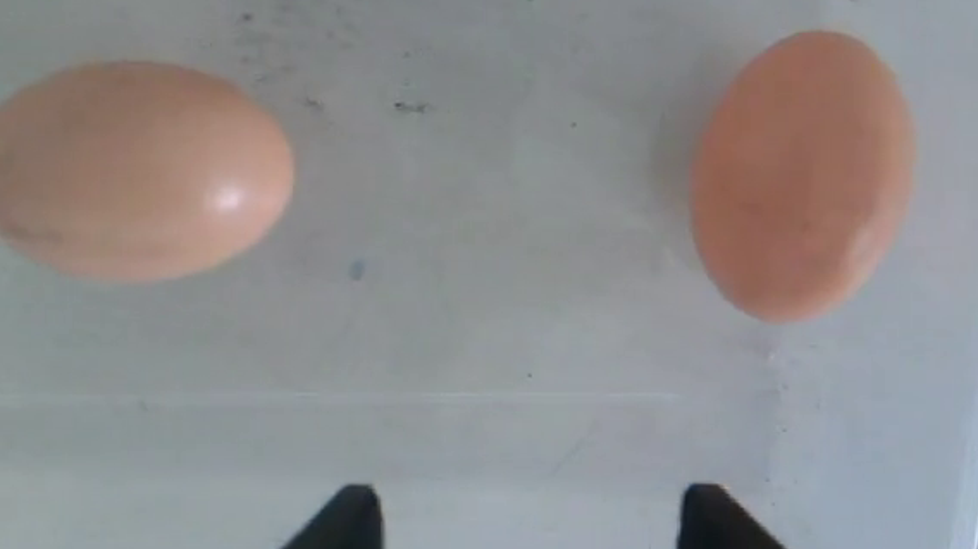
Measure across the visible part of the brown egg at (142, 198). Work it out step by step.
Actual size ≈ 3.9 cm
Endpoints: (142, 62), (142, 279)
Size in pixels = 279 - 62 = 217 px
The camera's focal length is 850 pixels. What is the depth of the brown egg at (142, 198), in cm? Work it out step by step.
Distance = focal length × actual size / size in pixels = 850 × 3.9 / 217 = 15.3 cm
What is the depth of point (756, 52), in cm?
19.7
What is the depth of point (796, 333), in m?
0.214
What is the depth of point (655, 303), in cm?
20.9
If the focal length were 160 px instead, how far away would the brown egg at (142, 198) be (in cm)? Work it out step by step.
Distance = focal length × actual size / size in pixels = 160 × 3.9 / 217 = 2.9 cm
